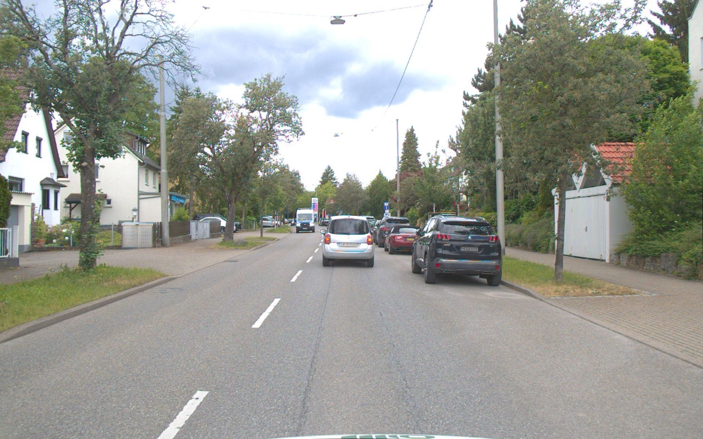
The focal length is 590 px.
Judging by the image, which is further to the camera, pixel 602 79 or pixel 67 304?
pixel 602 79

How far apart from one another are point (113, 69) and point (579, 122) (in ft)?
40.1

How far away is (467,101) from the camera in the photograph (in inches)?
1868

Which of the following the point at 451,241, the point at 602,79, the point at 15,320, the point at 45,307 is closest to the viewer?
the point at 15,320

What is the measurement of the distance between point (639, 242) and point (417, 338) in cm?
1202

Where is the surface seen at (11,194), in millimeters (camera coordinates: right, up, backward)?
(-9362, 561, -16023)

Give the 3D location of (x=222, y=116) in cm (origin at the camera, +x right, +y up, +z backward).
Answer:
(-704, 498, -3096)

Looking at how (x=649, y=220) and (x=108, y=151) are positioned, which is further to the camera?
(x=649, y=220)

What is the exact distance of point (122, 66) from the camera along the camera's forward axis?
15.9 m

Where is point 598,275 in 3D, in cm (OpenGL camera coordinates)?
(634, -150, -1552)

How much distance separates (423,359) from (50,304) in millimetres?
6983

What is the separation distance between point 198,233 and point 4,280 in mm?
24144

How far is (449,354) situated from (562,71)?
8.68 m

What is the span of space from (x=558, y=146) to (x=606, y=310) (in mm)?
4316

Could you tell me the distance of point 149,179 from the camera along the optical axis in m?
52.7

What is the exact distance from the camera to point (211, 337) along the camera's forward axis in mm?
7822

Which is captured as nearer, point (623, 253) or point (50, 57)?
point (50, 57)

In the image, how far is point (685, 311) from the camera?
392 inches

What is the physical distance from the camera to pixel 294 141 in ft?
102

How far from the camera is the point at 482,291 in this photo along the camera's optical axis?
42.9 feet

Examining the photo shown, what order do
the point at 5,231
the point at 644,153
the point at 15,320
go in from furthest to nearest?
1. the point at 644,153
2. the point at 5,231
3. the point at 15,320

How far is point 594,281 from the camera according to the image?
1405 centimetres

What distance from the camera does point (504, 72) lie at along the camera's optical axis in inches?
560
